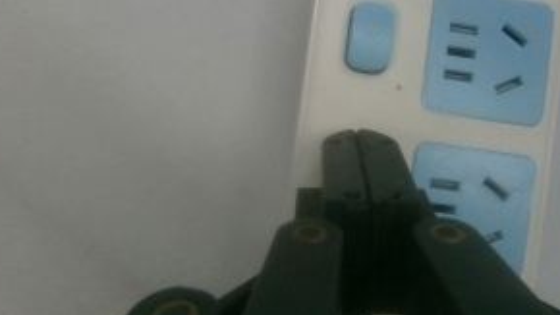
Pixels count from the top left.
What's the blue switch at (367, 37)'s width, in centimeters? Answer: 1 centimeter
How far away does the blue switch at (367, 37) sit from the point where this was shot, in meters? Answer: 0.11 meters
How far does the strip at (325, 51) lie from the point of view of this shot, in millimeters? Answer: 110 millimeters
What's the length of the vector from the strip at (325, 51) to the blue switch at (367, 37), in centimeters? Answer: 1 centimeter
